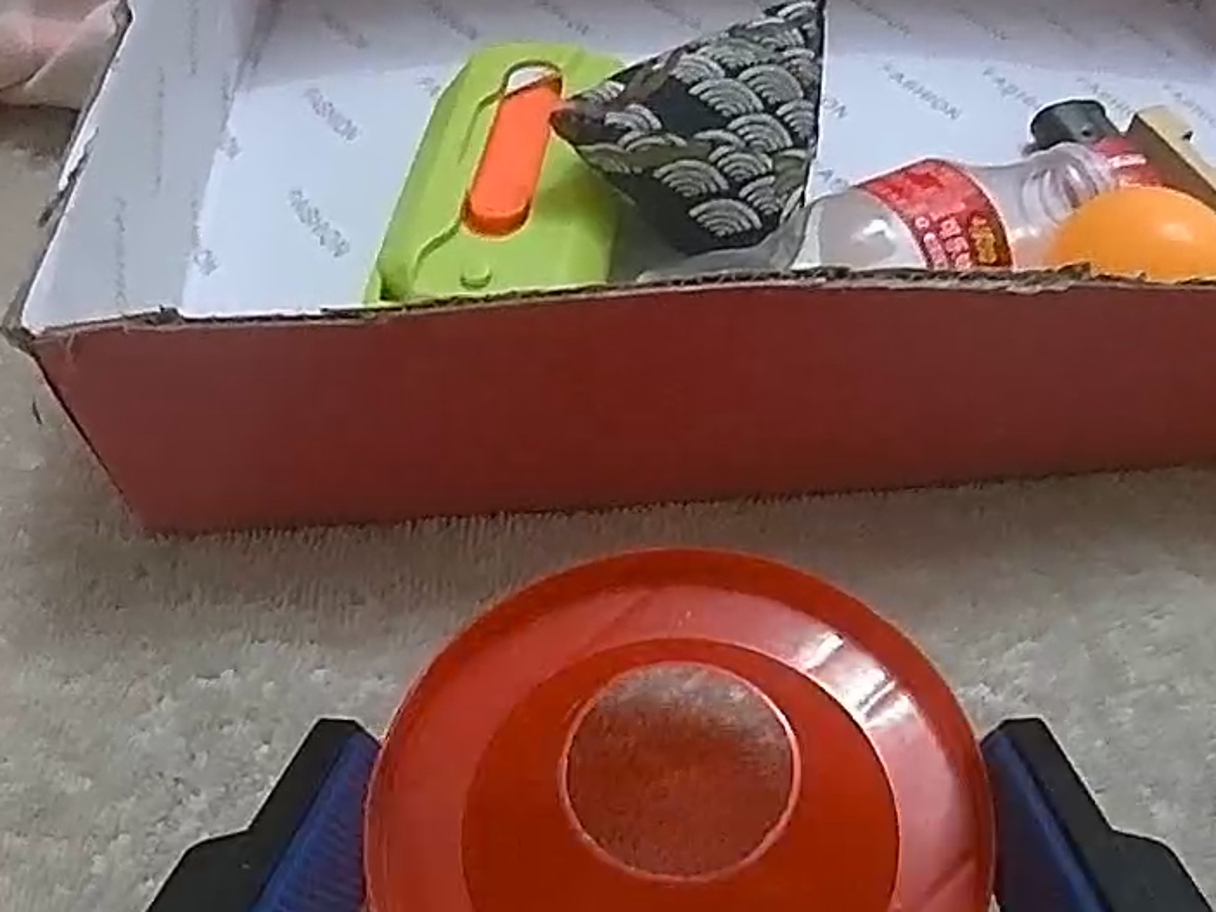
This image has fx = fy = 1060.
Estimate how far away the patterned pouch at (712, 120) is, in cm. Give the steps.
Real size: about 3.7 cm
Edge pixels: (681, 45), (763, 244)
Size in the image = sqrt((763 - 681)^2 + (244 - 45)^2) = 215 px
Distance = focal length * real size / size in the image = 1060 * 3.7 / 215 = 18.2 cm
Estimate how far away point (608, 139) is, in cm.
17.0
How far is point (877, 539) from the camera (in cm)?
16.5
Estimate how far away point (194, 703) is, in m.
0.138
